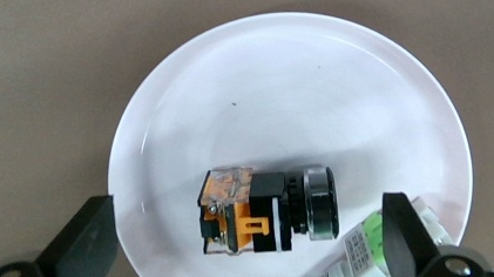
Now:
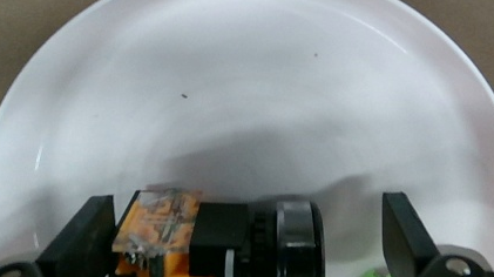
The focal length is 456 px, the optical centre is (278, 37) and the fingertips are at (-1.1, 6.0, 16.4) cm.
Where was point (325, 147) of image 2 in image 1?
[332, 128]
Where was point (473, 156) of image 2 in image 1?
[434, 124]
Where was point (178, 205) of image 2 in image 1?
[238, 177]
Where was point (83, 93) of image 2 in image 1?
[166, 110]
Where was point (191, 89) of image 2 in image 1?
[238, 99]
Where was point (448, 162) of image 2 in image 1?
[418, 131]
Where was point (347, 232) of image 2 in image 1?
[354, 187]
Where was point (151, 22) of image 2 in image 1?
[207, 58]
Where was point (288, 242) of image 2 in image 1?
[312, 193]
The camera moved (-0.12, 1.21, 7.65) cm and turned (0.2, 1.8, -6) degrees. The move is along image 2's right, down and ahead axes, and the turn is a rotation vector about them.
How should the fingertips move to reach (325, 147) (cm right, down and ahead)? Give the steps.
In image 1: (332, 128)
Lens distortion: small
Corrected for the turn = (332, 128) rotated by (-0.2, -1.8, 6) degrees = (308, 134)
Disparity in x = 308 − 325 = -17 px
Pixels from centre = 308 − 278 = 30 px
Depth = (focal length × move right − pixels from centre × move ahead) / disparity = (456 × (-0.12) − 30 × 7.65) / (-17) = (-54.72 − 229.5) / (-17) = -284.22 / (-17) = 16.7 cm
Right of the camera = (x − centre x) × depth / focal length = (325 − 278) × 16.7 / 456 = 1.7 cm
Down from the camera = (y − centre y) × depth / focal length = (147 − 37) × 16.7 / 456 = 4.0 cm
From the fingertips = (right, down, depth) − fingertips = (1.7, 4.0, 16.7) − (-1.1, 6.0, 16.4) = (2.8, -2.0, 0.3) cm
Between the fingers? no
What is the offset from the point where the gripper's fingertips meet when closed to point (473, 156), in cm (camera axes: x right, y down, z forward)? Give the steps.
In image 1: (434, 124)
Lens distortion: small
Corrected for the turn = (434, 124) rotated by (-0.2, -1.8, 6) degrees = (408, 140)
Disparity in x = 408 − 473 = -65 px
Pixels from centre = 408 − 278 = 130 px
Depth = (focal length × move right − pixels from centre × move ahead) / disparity = (456 × (-0.12) − 130 × 7.65) / (-65) = (-54.72 − 994.5) / (-65) = -1049.22 / (-65) = 16.1 cm
Right of the camera = (x − centre x) × depth / focal length = (473 − 278) × 16.1 / 456 = 6.9 cm
Down from the camera = (y − centre y) × depth / focal length = (156 − 37) × 16.1 / 456 = 4.2 cm
From the fingertips = (right, down, depth) − fingertips = (6.9, 4.2, 16.1) − (-1.1, 6.0, 16.4) = (8.0, -1.8, -0.3) cm
Between the fingers? no
